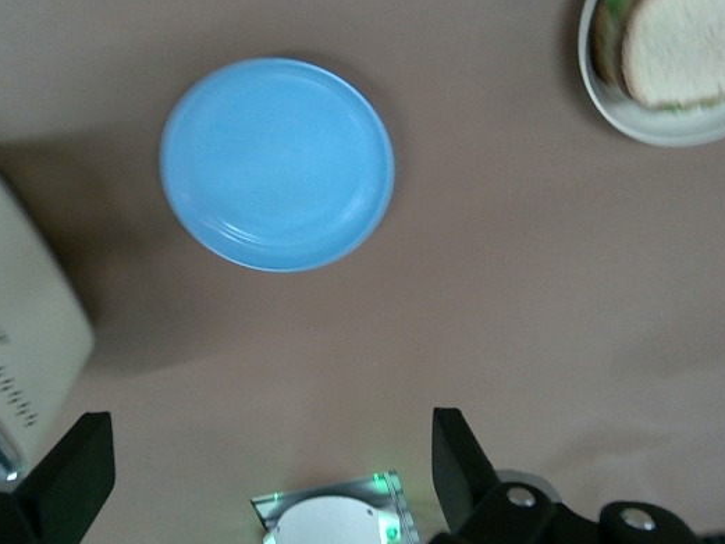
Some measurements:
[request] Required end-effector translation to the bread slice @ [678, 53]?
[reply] Right by 11.4 inches / up by 6.4 inches / forward by 10.1 inches.
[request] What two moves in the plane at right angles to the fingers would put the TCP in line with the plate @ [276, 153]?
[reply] Left by 0.8 inches / up by 3.5 inches.
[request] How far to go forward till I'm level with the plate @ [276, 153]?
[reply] 12.6 inches.
